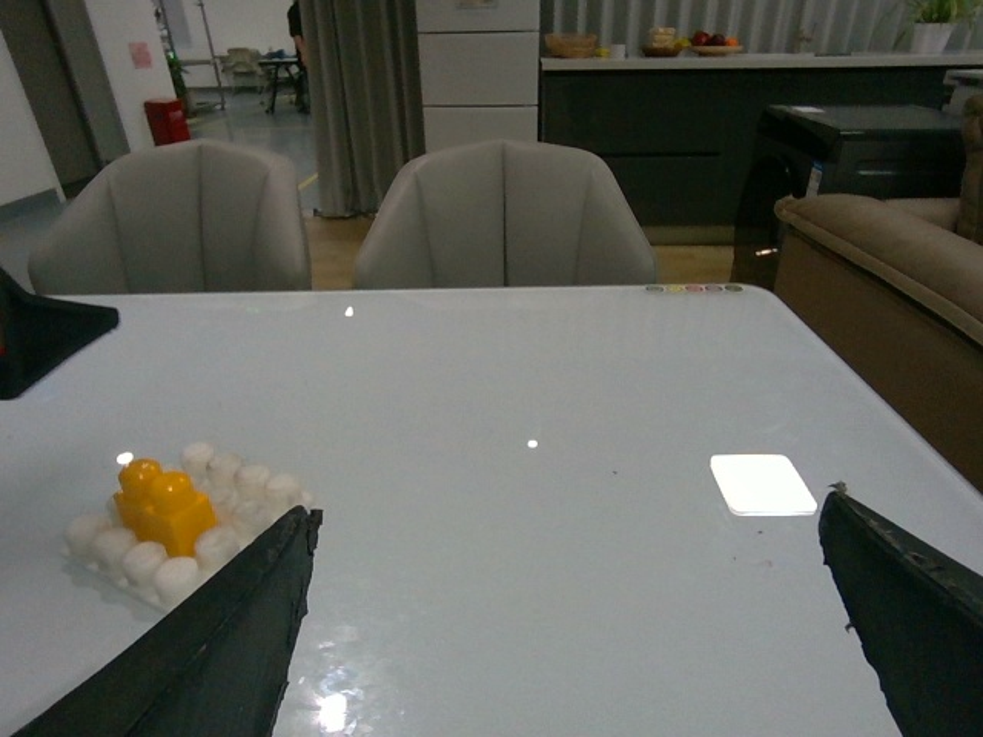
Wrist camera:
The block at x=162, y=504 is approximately 0.067 m in width.
